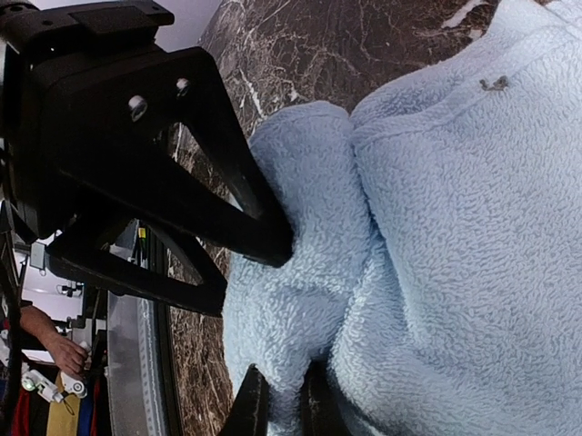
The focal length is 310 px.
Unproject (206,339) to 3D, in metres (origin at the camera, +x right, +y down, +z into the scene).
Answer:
(-0.053, 0.084, 0.203)

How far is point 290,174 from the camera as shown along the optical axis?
0.099 metres

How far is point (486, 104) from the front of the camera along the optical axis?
0.069 m

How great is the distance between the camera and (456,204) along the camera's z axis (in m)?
0.071

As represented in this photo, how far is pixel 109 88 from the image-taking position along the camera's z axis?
0.203ft

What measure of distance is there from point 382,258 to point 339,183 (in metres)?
0.026

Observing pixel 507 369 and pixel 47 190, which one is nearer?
pixel 507 369

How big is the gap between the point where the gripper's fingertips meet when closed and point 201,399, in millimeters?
142

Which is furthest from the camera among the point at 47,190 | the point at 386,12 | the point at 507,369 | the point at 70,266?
the point at 386,12

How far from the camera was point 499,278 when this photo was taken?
61 mm

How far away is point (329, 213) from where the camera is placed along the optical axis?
9.0 cm

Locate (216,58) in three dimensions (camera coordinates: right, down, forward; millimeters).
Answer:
(-77, -186, 325)

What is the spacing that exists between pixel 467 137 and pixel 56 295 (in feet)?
11.733

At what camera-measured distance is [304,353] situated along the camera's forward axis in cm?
8.1

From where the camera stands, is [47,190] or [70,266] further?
[70,266]

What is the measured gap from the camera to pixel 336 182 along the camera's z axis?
0.302ft

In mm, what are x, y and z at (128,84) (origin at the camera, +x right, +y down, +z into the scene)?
(-39, -34, 68)

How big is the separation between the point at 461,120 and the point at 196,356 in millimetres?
222

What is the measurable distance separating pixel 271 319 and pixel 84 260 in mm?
75

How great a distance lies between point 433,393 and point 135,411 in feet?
1.405

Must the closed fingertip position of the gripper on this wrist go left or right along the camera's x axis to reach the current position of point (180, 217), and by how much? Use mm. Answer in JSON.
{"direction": "left", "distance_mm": 26}

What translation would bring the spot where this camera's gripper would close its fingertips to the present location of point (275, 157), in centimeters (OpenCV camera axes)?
(-0.3, -7.2, 0.8)

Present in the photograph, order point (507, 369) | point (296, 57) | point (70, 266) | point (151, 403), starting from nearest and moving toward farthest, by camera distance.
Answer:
1. point (507, 369)
2. point (70, 266)
3. point (296, 57)
4. point (151, 403)

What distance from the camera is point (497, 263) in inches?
2.45

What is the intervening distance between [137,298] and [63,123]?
1.253 feet

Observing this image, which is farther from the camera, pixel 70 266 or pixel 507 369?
pixel 70 266

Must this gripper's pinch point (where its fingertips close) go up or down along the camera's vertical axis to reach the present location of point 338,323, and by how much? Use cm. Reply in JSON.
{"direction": "up", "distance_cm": 2.2}
